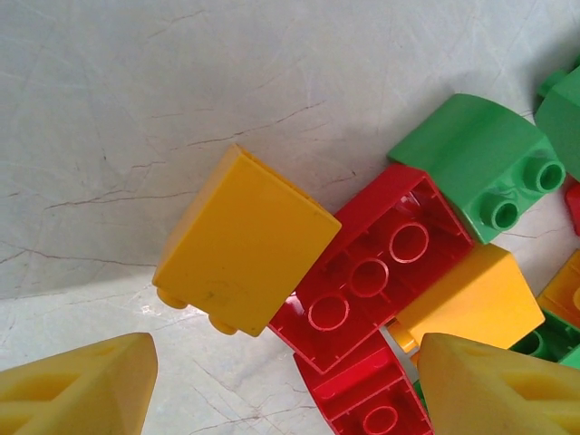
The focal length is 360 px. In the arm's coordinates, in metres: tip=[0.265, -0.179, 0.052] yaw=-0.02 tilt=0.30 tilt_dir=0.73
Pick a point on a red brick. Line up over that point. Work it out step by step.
Red brick: pixel (372, 273)
Going straight down, the gripper lands at: (276, 324)
Gap right in the image ≈ 0.032 m
Gap up in the image ≈ 0.013 m
Image right, in the arm's axes = (cos(yaw), sin(yaw)) = (cos(-0.02), sin(-0.02)) = (1.000, -0.020)
Image up, in the arm's axes = (-sin(yaw), cos(yaw)) = (0.020, 1.000)
Move = gap right × image right + gap up × image up = 0.032 × (1.000, -0.020) + 0.013 × (0.020, 1.000) = (0.032, 0.012) m
Goal = tip + move = (0.265, -0.179) + (0.032, 0.012) = (0.297, -0.167) m
Length of the move = √(0.032² + 0.012²) = 0.034 m
Lined up before the move (within 0.02 m)? 0.034 ≥ 0.02, so no
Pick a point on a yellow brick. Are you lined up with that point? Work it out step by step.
Yellow brick: pixel (246, 239)
Going straight down, the gripper lands at: (276, 324)
Gap right in the image ≈ -0.009 m
Gap up in the image ≈ 0.031 m
Image right, in the arm's axes = (cos(yaw), sin(yaw)) = (cos(-0.02), sin(-0.02)) = (1.000, -0.020)
Image up, in the arm's axes = (-sin(yaw), cos(yaw)) = (0.020, 1.000)
Move = gap right × image right + gap up × image up = -0.009 × (1.000, -0.020) + 0.031 × (0.020, 1.000) = (-0.008, 0.031) m
Goal = tip + move = (0.265, -0.179) + (-0.008, 0.031) = (0.257, -0.148) m
Length of the move = √((-0.008)² + 0.031²) = 0.032 m
Lined up (within 0.02 m)? 0.032 ≥ 0.02, so no
